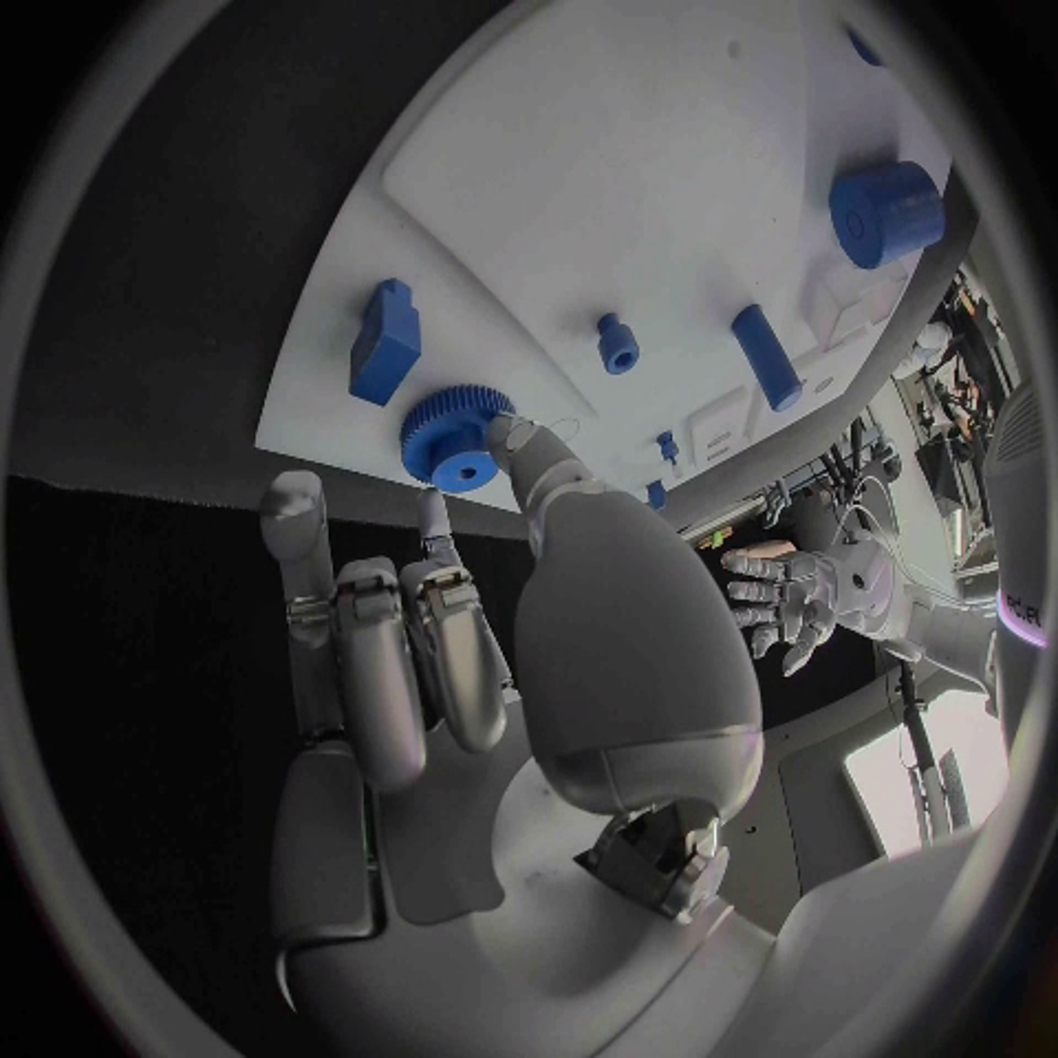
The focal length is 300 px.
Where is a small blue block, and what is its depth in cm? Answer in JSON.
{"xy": [382, 340], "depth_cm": 6.5}
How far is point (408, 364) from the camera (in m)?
0.07
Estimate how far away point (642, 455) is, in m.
0.24
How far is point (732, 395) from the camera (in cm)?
17.9
